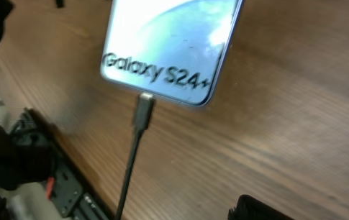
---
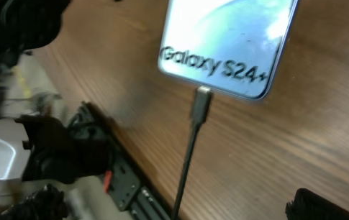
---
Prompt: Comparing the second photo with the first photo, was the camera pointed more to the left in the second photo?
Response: yes

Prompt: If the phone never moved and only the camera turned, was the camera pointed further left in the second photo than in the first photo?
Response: yes

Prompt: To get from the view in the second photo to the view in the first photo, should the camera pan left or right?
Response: right

